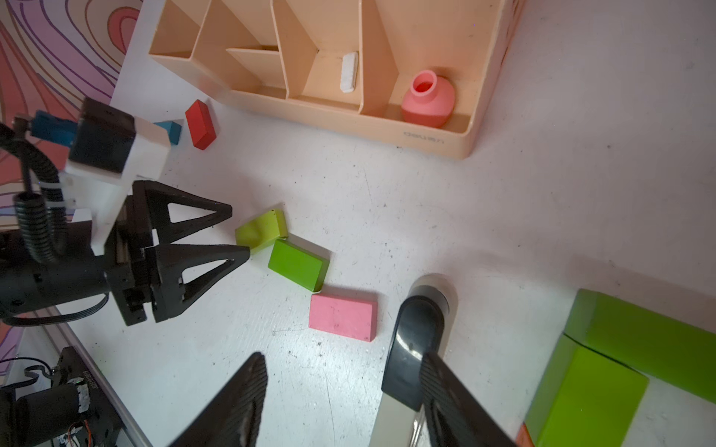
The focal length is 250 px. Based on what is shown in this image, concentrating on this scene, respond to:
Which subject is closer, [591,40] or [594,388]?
[594,388]

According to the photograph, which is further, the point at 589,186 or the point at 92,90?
the point at 92,90

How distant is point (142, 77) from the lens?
436 mm

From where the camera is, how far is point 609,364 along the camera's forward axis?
143 mm

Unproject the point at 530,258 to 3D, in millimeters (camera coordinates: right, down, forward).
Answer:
(125, 24, 189)

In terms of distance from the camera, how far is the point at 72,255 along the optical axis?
0.176m

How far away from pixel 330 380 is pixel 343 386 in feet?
0.043

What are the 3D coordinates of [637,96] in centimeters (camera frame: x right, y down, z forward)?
(19.2, -8.1, 18.1)

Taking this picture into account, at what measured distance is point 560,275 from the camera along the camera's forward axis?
0.180 m

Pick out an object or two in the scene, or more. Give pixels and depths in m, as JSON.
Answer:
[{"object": "tan organiser", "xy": [386, 132], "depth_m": 0.209}]

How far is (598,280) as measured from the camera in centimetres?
17.3

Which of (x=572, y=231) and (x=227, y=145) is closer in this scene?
(x=572, y=231)

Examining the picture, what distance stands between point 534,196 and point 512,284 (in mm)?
64

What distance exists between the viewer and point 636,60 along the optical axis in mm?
184

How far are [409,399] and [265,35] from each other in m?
0.316

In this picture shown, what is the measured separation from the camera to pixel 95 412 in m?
0.332

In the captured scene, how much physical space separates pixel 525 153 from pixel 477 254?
0.266 ft

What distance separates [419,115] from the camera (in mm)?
204
